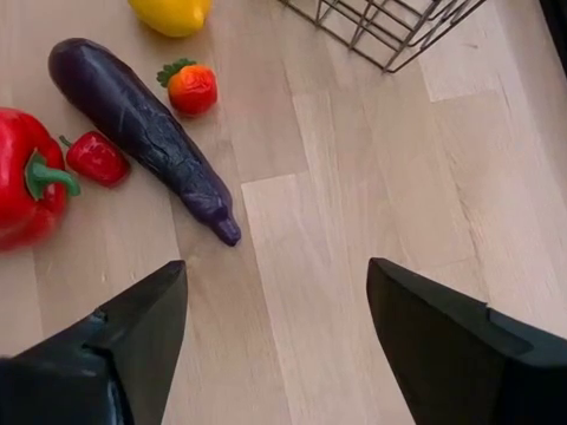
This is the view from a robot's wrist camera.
**Question:** In a top-to-bottom list of what's in the photo, would the red pepper located at x=97, y=161 be placed after the purple eggplant?
**Answer:** Yes

**Question:** If the purple eggplant were slid right in the camera's view with the gripper held still, would the two get closer?
**Answer:** Yes

**Question:** With y measured downward from the top of the image, whose center has the lower y number, the purple eggplant or the red pepper located at x=97, y=161?
**Answer:** The purple eggplant

**Question:** Which direction in the camera image, left or right, would you advise sending the gripper so it ends up farther from the purple eggplant?
**Answer:** Right

